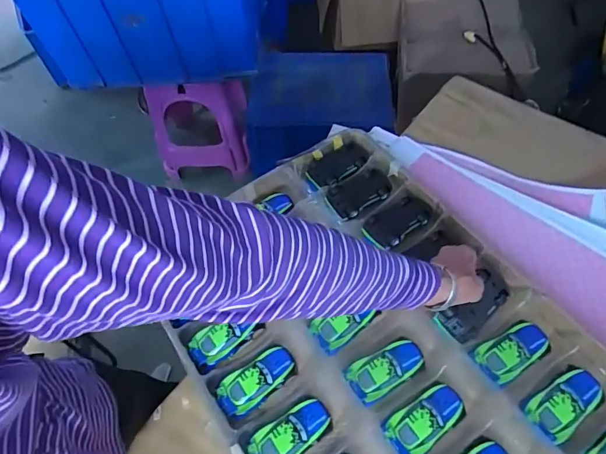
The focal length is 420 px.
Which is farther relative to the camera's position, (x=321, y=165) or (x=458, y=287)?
(x=321, y=165)

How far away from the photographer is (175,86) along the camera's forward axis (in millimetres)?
1303

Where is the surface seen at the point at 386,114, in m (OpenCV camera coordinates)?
(0.295, -0.398, 1.490)

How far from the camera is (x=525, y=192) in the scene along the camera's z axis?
73.0cm

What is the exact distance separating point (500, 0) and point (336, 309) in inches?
51.82

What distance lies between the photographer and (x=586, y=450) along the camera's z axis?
492 millimetres

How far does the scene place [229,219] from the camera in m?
0.32

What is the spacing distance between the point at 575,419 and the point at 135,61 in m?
1.30

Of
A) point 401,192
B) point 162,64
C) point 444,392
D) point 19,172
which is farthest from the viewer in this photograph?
point 162,64

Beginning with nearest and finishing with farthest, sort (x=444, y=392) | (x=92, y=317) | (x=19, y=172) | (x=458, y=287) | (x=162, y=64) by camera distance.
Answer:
(x=19, y=172)
(x=92, y=317)
(x=458, y=287)
(x=444, y=392)
(x=162, y=64)

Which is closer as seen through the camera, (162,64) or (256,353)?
(256,353)

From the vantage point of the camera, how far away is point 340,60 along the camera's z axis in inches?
62.60

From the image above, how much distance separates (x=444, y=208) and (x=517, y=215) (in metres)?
0.15

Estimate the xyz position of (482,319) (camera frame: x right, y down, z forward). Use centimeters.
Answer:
(24.5, 12.6, 57.1)

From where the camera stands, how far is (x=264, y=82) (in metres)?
1.50

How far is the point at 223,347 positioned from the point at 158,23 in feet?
3.03

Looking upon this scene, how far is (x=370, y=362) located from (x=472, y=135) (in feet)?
1.67

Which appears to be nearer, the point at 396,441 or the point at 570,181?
the point at 396,441

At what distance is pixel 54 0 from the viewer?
104.8 cm

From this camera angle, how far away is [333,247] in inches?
15.41

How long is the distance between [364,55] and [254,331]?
131.3 centimetres

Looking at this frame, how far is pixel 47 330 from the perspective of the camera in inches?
9.48

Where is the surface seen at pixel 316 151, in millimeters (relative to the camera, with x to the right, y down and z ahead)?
(24, -137, 758)
